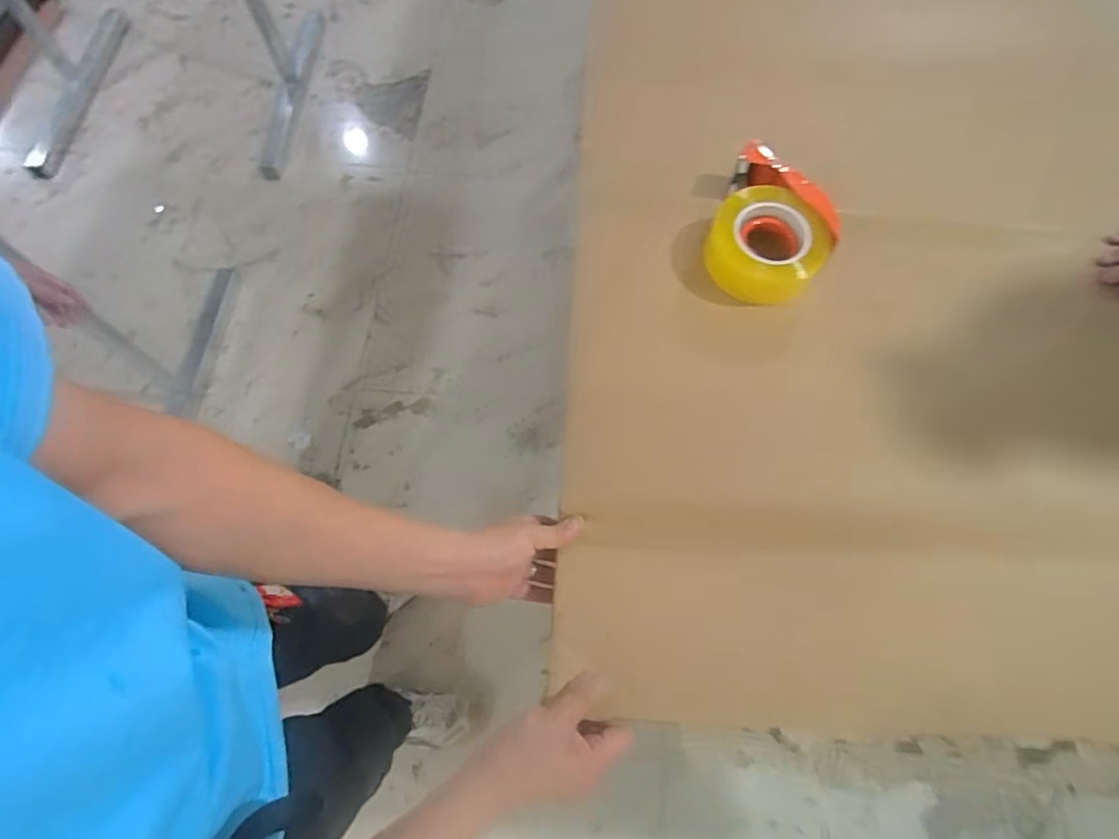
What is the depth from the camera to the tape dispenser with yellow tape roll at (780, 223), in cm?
68.7
